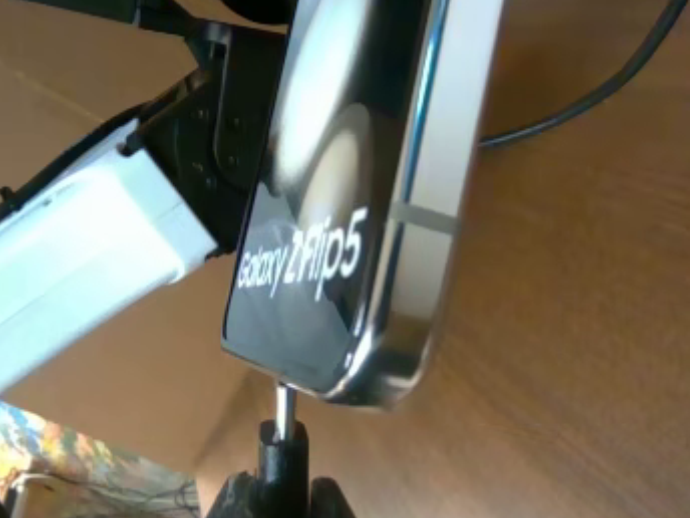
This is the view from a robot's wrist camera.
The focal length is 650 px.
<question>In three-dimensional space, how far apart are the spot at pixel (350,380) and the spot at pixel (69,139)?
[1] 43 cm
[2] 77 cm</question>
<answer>[2] 77 cm</answer>
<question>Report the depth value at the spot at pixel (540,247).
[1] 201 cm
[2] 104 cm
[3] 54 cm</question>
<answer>[3] 54 cm</answer>
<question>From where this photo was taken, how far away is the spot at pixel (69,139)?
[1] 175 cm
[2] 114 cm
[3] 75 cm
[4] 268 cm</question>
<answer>[3] 75 cm</answer>
